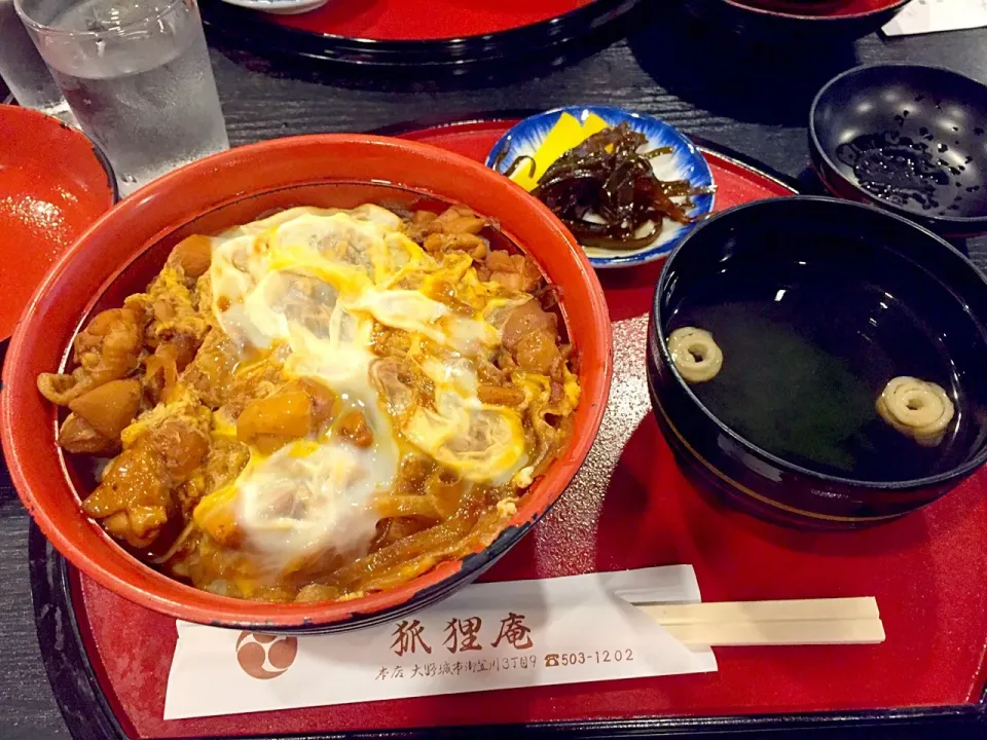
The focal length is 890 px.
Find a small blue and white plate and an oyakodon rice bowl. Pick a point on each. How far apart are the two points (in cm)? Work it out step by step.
Small blue and white plate: pixel (661, 165), depth: about 36.4 cm
Oyakodon rice bowl: pixel (318, 402), depth: about 23.8 cm
Offset across the image: about 14.8 cm
Depth offset = 36.4 - 23.8 = 12.6 cm
Total distance = sqrt(offset across the image^2 + depth offset^2) = sqrt(14.8^2 + 12.6^2) = 19.4 cm
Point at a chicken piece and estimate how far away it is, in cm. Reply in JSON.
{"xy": [150, 474], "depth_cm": 23.3}
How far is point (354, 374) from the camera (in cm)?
24.5
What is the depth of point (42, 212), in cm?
34.3
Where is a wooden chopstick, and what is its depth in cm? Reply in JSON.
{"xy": [772, 623], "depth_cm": 25.2}
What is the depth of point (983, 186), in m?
0.357
